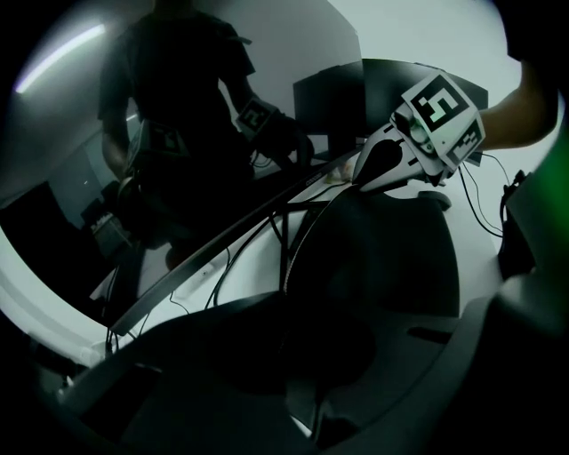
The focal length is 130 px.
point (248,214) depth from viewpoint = 13.9 centimetres
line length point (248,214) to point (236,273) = 13.4 centimetres
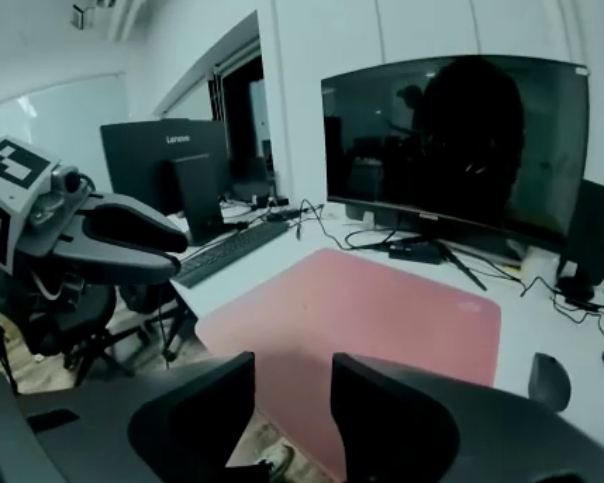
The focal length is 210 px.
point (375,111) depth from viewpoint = 46.4 centimetres
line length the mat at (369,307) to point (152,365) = 140.6 centimetres
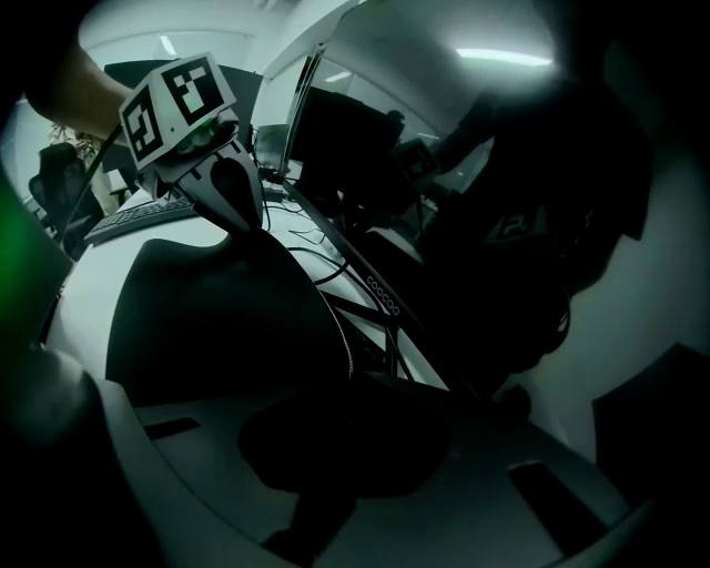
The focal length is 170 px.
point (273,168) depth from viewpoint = 63.1 centimetres
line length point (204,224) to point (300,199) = 26.5 centimetres
